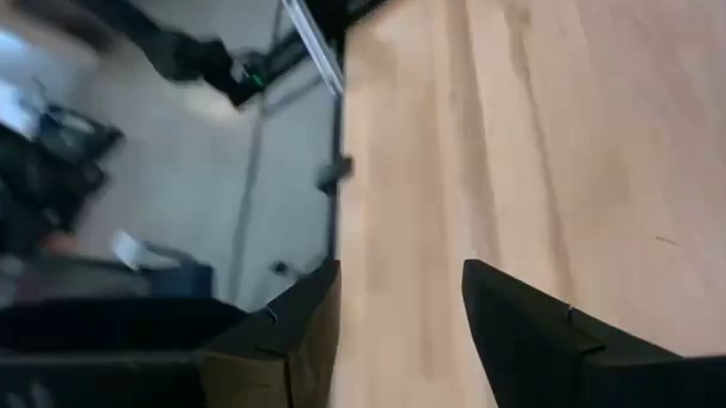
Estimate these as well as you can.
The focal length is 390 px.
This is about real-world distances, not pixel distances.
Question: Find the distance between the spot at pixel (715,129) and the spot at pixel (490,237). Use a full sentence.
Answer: The actual distance between the spot at pixel (715,129) and the spot at pixel (490,237) is close to 15.6 centimetres.

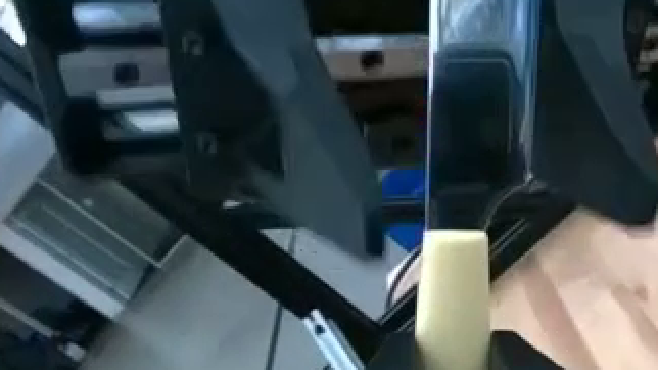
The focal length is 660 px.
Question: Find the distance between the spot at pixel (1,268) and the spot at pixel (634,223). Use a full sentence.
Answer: The actual distance between the spot at pixel (1,268) and the spot at pixel (634,223) is close to 555.8 centimetres.

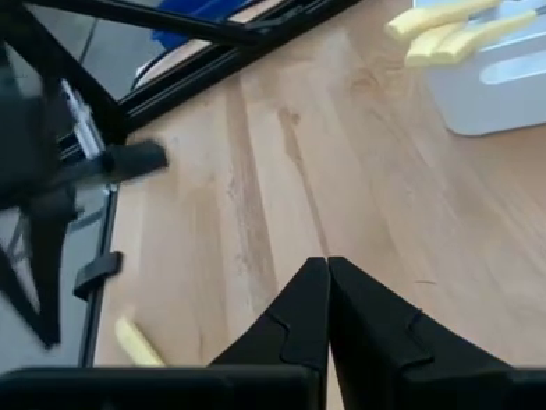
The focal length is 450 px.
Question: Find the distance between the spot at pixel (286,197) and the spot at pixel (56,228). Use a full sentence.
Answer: The actual distance between the spot at pixel (286,197) and the spot at pixel (56,228) is close to 19.7 centimetres.

